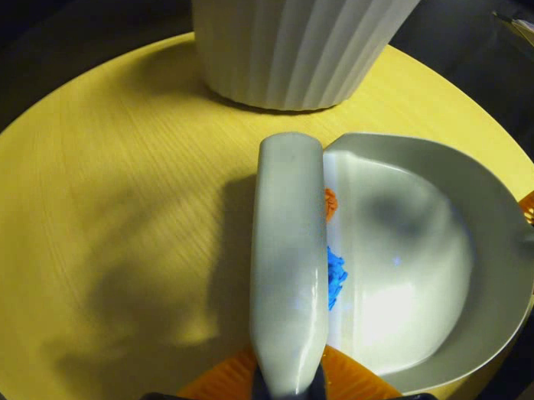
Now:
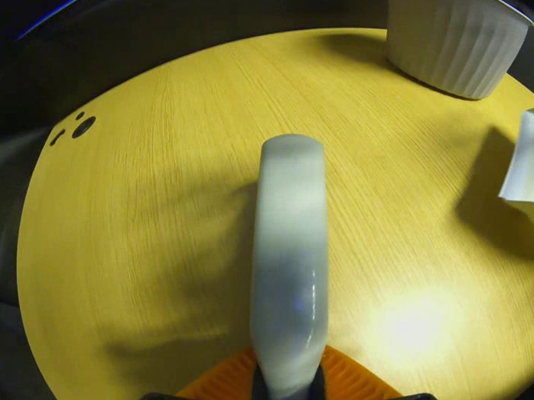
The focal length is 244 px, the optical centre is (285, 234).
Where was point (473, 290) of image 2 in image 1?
hidden
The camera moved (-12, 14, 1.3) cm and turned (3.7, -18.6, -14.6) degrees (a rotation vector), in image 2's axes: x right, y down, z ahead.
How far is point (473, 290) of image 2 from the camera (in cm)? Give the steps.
Same point in image 1: hidden, so can't triangulate
Depth by eye ≈ 15.4 cm
